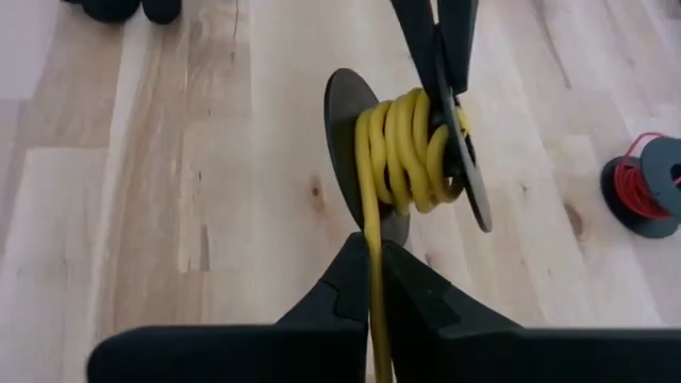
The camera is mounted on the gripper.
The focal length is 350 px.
Prompt: Okay, pixel (116, 173) versus the small black spool near (343, 128): which one's closer to the camera?
Response: small black spool near (343, 128)

Prompt: What's the camera's distance to the red-wound spool near (649, 185) (centimetres)?
Response: 22.8

Prompt: Tell me the distance from the viewpoint to pixel (26, 81). Answer in centimetres.
Response: 20.9

Prompt: From the camera, how far is pixel (303, 55) (centimetres)?
Response: 25.2

Prompt: Quick check: how far is the red-wound spool near (649, 185) from the small black spool near (343, 128) (centimetres)?
Response: 23.8

Prompt: Say how far pixel (26, 81) is from pixel (303, 55). Answer in centimetres.
Response: 17.4

Prompt: Tell me the distance from the viewpoint to pixel (628, 295). Answer in centimetres.
Response: 23.5

